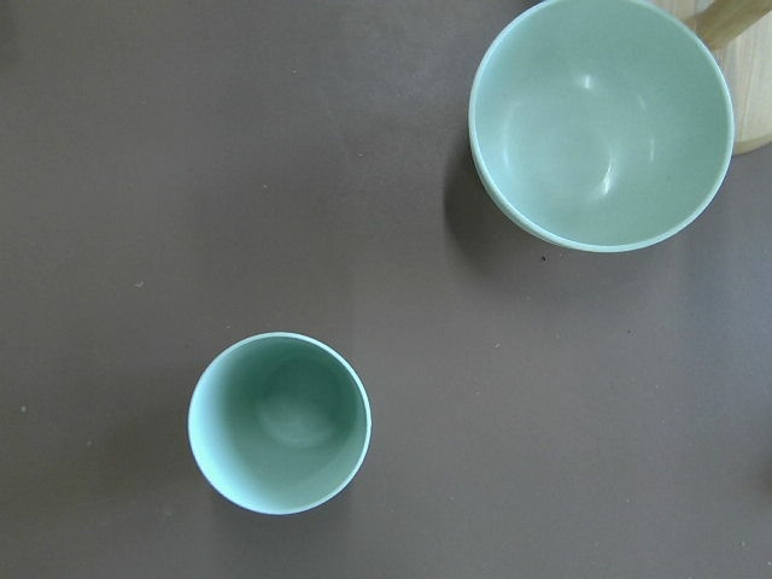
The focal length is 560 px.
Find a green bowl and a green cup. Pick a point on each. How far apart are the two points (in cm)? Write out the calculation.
Green bowl: pixel (600, 120), depth ≈ 32.4 cm
Green cup: pixel (279, 423), depth ≈ 31.7 cm
Gap in the image plane ≈ 25.5 cm
Depth gap = 32.4 − 31.7 = 0.7 cm
Straight-line distance = √(gap in the image plane² + depth gap²) = √(25.5² + 0.7²) = 25.5 cm
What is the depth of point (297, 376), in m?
0.32
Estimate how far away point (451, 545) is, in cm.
31.7
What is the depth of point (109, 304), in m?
0.32
